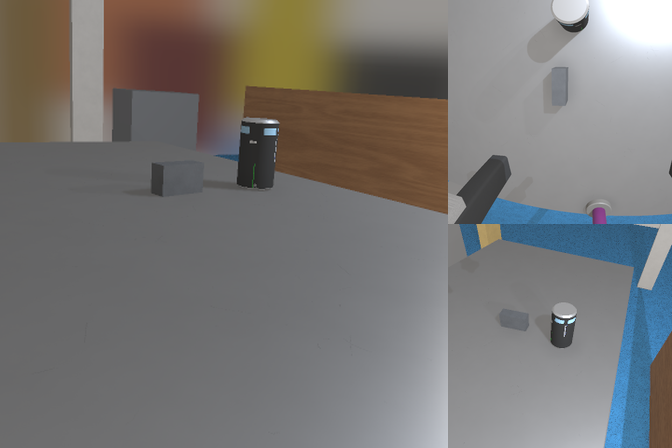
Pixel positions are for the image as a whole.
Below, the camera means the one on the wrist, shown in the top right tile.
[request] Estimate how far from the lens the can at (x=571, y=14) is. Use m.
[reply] 0.259
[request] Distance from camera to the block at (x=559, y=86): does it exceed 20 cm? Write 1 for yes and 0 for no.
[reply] 1
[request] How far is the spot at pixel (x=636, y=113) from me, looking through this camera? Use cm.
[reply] 41.7
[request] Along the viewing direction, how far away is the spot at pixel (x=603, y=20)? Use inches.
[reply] 14.1
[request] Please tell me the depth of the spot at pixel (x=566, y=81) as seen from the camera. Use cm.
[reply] 38.1
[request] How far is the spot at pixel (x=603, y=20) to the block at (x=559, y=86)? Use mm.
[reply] 186
